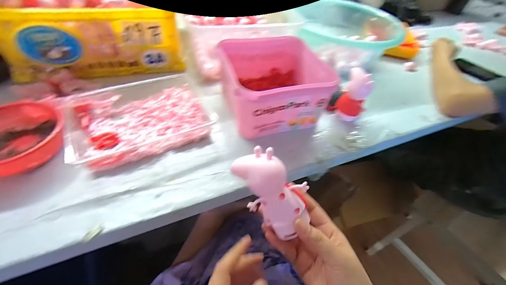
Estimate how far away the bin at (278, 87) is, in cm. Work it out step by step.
Endpoints: (221, 82), (339, 82)
Actual span ≈ 24.5 cm
Span in pixels = 339 − 221 = 118 px
Focal length ≈ 230 px
Depth = focal length × actual span ÷ span in pixels = 230 × 24.5 ÷ 118 = 47.8 cm
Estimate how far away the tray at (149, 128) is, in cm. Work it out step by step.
Endpoints: (64, 149), (216, 115)
Actual span ≈ 28.9 cm
Span in pixels = √((216 − 64)² + (149 − 115)²) = 156 px
Depth = focal length × actual span ÷ span in pixels = 230 × 28.9 ÷ 156 = 42.6 cm
